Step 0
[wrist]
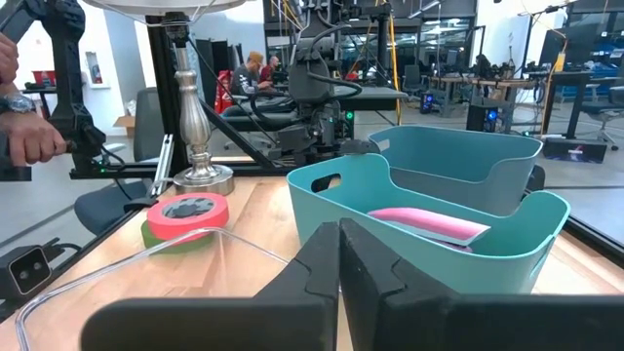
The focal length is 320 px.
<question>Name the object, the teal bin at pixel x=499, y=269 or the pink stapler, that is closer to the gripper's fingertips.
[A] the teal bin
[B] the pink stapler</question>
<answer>[A] the teal bin</answer>
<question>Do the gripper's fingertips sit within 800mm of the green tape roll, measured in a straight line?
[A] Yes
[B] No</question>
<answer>[A] Yes</answer>
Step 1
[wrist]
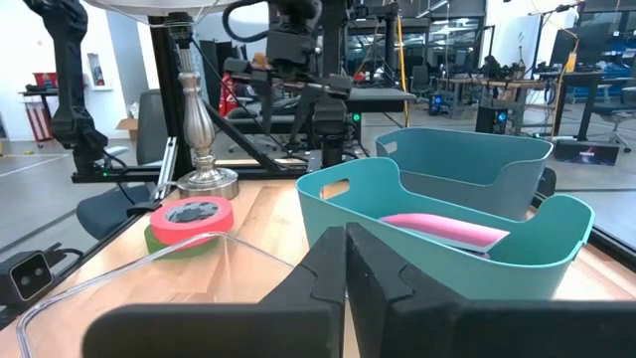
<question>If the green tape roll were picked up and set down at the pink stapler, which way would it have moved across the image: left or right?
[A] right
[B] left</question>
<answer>[A] right</answer>
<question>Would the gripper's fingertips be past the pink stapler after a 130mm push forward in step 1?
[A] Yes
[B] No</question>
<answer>[B] No</answer>
